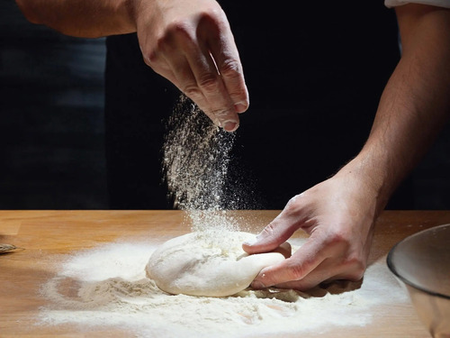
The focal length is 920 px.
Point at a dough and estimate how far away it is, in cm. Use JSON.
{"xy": [207, 263], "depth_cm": 116.7}
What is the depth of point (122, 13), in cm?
121.7
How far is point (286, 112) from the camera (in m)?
1.500
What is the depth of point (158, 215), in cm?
147.4
